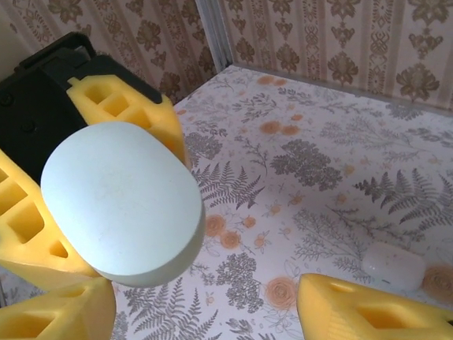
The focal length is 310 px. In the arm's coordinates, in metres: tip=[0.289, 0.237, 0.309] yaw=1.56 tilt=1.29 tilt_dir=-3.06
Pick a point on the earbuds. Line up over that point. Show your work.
Earbuds: at (394, 264)
Where the gripper would land: (207, 289)
Offset right in the image: about 0.140 m
Offset up in the image: about 0.135 m
Image right, in the arm's axes = (cos(yaw), sin(yaw)) = (cos(1.56), sin(1.56)) = (0.011, 1.000)
Image up, in the arm's axes = (-sin(yaw), cos(yaw)) = (-1.000, 0.011)
Move = offset right * image right + offset up * image up = 0.140 * (0.011, 1.000) + 0.135 * (-1.000, 0.011) = (-0.133, 0.141) m
New position = tip + move = (0.289, 0.237) + (-0.133, 0.141) = (0.156, 0.378) m
Length of the move = sqrt((-0.133)^2 + 0.141^2) = 0.194 m
Lined up to begin with (within 0.02 m)? 0.194 >= 0.02, so no
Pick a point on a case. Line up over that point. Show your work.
Case: at (118, 200)
Where the gripper would land: (207, 289)
Offset right in the image: about -0.017 m
Offset up in the image: about 0.015 m
Image right, in the arm's axes = (cos(yaw), sin(yaw)) = (cos(1.56), sin(1.56)) = (0.011, 1.000)
Image up, in the arm's axes = (-sin(yaw), cos(yaw)) = (-1.000, 0.011)
Move = offset right * image right + offset up * image up = -0.017 * (0.011, 1.000) + 0.015 * (-1.000, 0.011) = (-0.015, -0.017) m
New position = tip + move = (0.289, 0.237) + (-0.015, -0.017) = (0.274, 0.220) m
Length of the move = sqrt((-0.015)^2 + (-0.017)^2) = 0.023 m
Lined up to begin with (within 0.02 m)? 0.023 >= 0.02, so no
